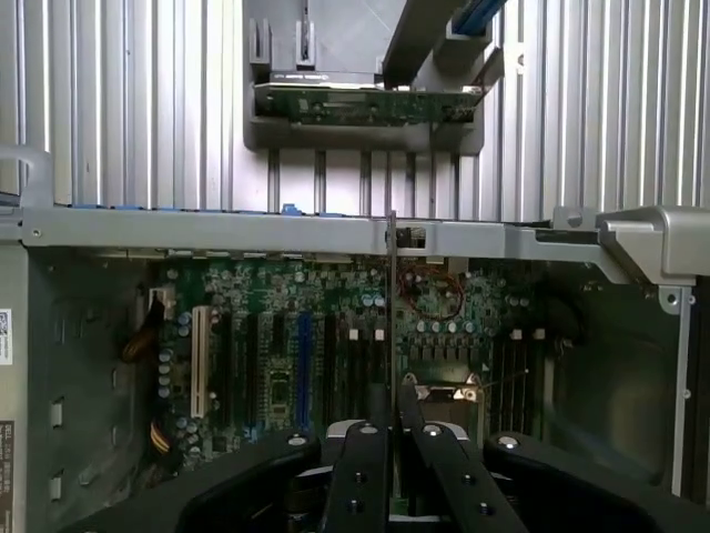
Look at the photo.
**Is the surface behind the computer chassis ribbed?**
Yes, the surface behind the chassis is ribbed.

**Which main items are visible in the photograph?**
The photograph shows an open computer chassis with a green circuit board, a gray holder containing a green card, a ribbed metal surface and a black gripper.

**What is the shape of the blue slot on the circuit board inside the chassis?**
The blue slot is long, narrow and straight.

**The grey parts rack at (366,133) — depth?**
0.370 meters

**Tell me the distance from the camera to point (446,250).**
0.211 meters

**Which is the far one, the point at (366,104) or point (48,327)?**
the point at (366,104)

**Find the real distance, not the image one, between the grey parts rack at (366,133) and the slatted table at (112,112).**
0.210 meters

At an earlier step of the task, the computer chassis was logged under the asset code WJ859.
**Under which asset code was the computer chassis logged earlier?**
Asset code WJ859.

